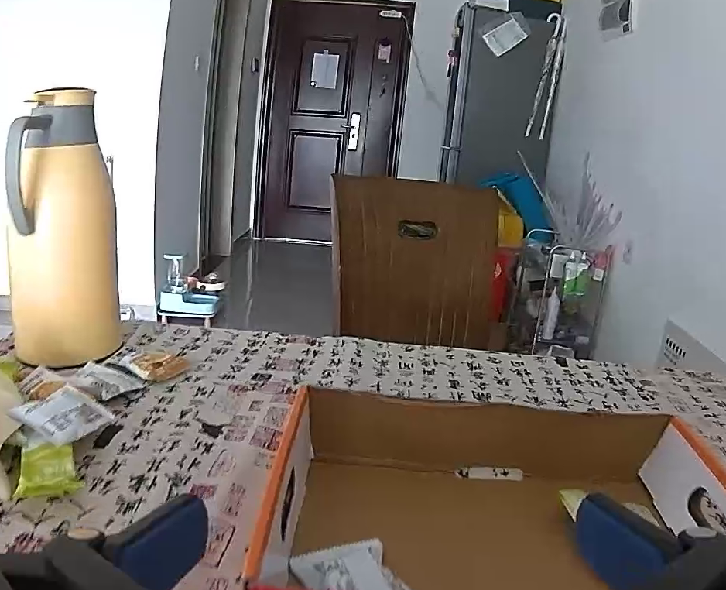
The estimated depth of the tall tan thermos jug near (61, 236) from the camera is 57 cm.
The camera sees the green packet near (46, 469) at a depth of 39 cm.
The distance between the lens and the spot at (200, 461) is 46 cm.
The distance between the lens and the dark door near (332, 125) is 475 cm.
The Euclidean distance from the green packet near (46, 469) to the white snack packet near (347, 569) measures 25 cm.
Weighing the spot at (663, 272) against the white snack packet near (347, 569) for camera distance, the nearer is the white snack packet near (347, 569).
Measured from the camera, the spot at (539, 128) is 302 cm away.
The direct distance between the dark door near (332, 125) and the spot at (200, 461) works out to 457 cm.
